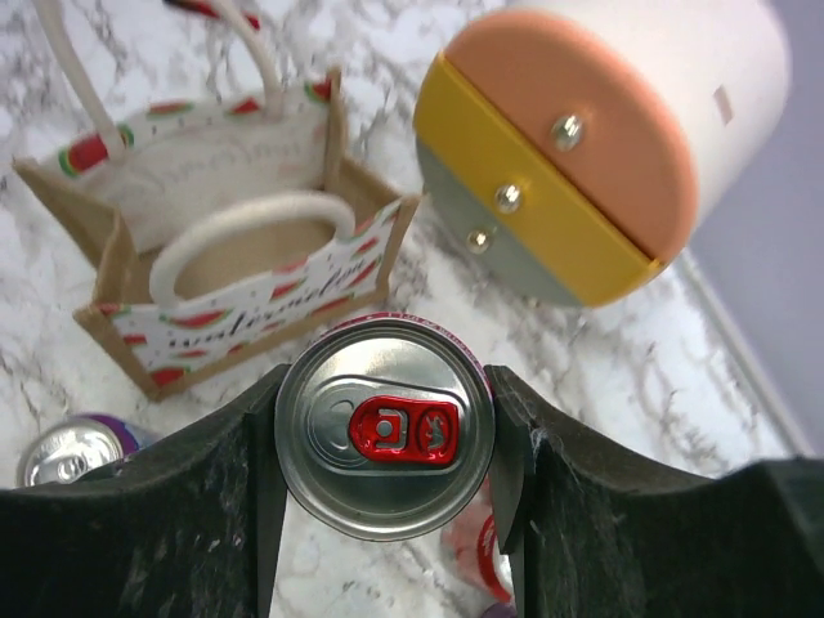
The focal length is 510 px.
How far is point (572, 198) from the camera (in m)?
0.355
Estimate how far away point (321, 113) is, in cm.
37.8
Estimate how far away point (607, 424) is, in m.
0.492
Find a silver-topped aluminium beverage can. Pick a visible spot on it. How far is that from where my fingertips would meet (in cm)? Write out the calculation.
Where the fingertips would meet: at (391, 373), depth ≈ 14.9 cm
Silver-topped aluminium beverage can: at (384, 412), depth ≈ 11.1 cm
Forward = object depth − fingertip depth = 11.1 − 14.9 = -3.8 cm
Right of the fingertips ≈ 0.0 cm
Down from the fingertips ≈ 0.4 cm
Straight-line distance = √(forward² + right² + down²) = √((-3.8)² + 0.0² + 0.4²) = 3.8 cm
